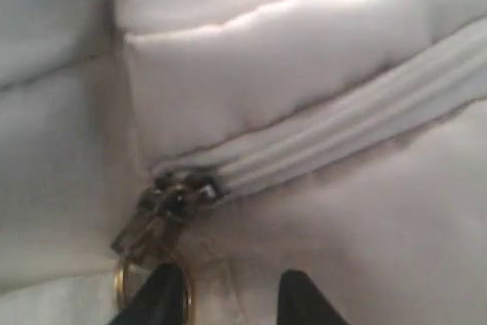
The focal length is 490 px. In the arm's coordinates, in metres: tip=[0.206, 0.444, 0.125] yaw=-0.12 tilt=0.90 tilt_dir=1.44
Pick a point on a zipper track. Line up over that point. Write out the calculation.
Zipper track: at (428, 87)
Spot straight below the gripper: (228, 311)
Offset right in the picture ≈ 0.049 m
Offset up in the picture ≈ 0.050 m
Picture right, in the arm's axes = (cos(yaw), sin(yaw)) = (cos(-0.12), sin(-0.12)) = (0.993, -0.120)
Picture up, in the arm's axes = (-sin(yaw), cos(yaw)) = (0.120, 0.993)
Move = offset right × picture right + offset up × picture up = 0.049 × (0.993, -0.120) + 0.050 × (0.120, 0.993) = (0.055, 0.044) m
Goal = tip + move = (0.206, 0.444) + (0.055, 0.044) = (0.261, 0.488) m
Length of the move = √(0.055² + 0.044²) = 0.070 m
Lined up before moving (within 0.02 m)? 0.070 ≥ 0.02, so no
